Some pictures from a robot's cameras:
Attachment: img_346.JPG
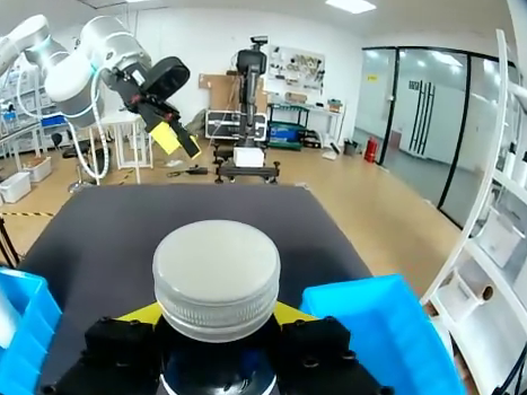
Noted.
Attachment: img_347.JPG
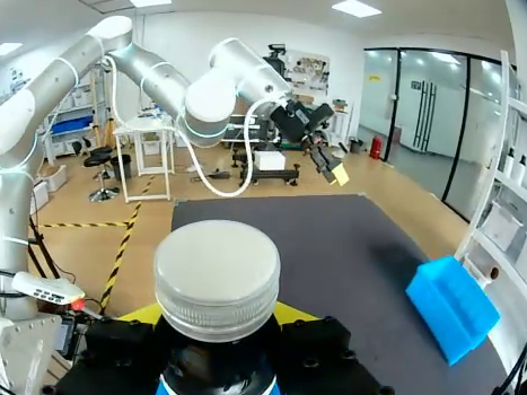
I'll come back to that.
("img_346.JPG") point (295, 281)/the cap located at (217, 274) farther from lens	point (295, 281)
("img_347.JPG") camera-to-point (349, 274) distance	48.4 centimeters
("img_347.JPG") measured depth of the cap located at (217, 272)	7.1 centimeters
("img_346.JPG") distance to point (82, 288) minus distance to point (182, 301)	21.0 centimeters
